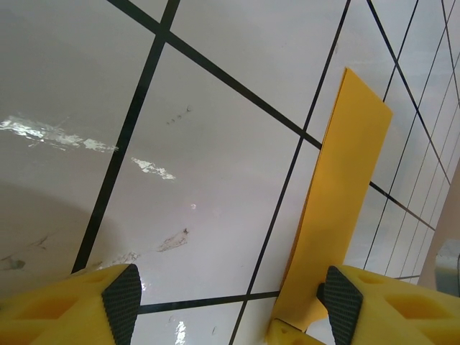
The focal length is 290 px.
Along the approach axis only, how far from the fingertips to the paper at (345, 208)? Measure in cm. 12.6cm
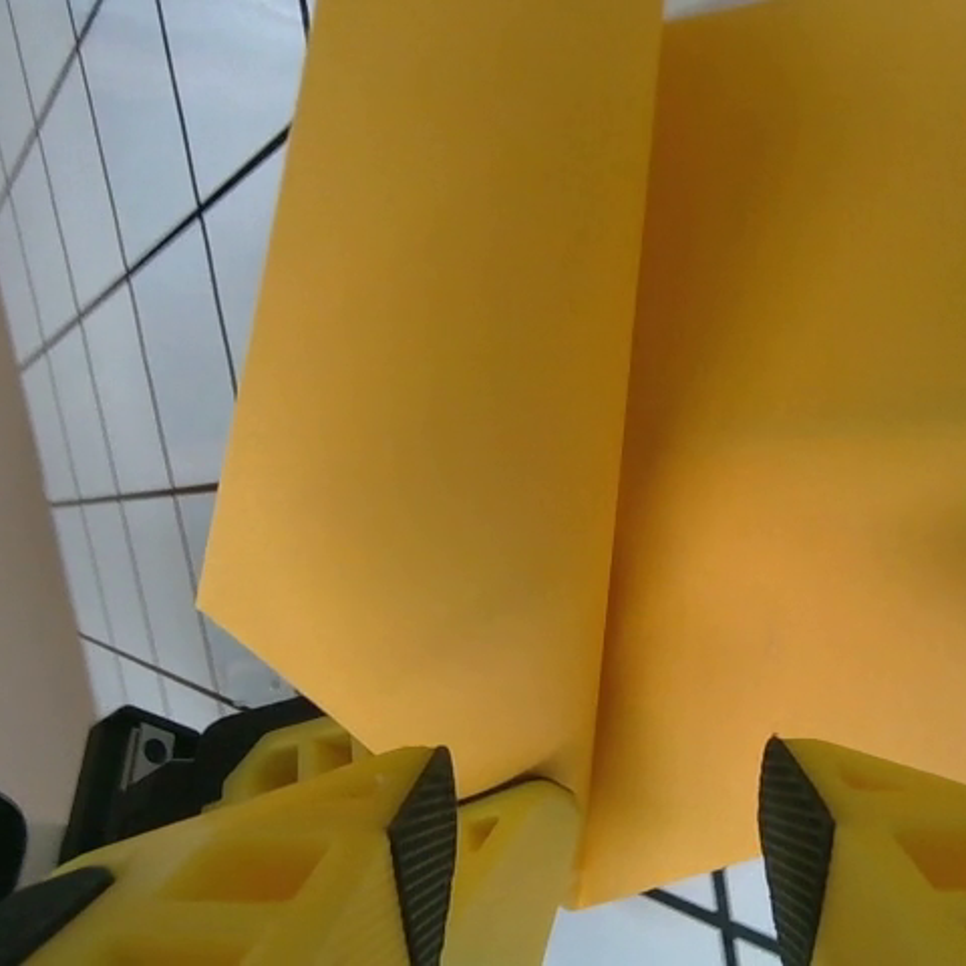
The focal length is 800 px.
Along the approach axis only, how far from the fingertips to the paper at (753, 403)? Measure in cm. 5.9cm
